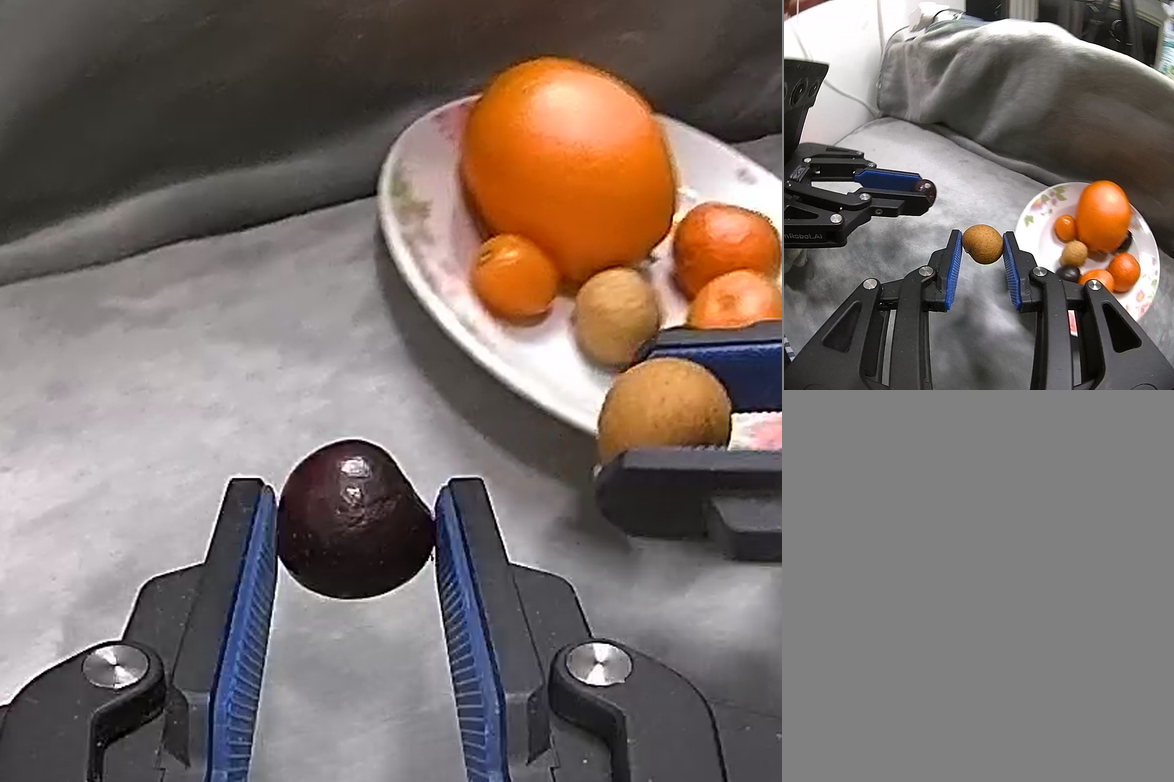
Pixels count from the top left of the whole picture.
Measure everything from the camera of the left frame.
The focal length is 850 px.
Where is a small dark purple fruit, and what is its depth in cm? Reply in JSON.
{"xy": [356, 523], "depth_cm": 11.6}
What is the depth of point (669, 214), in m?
0.264
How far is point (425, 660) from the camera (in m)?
0.179
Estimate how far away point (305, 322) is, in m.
0.249
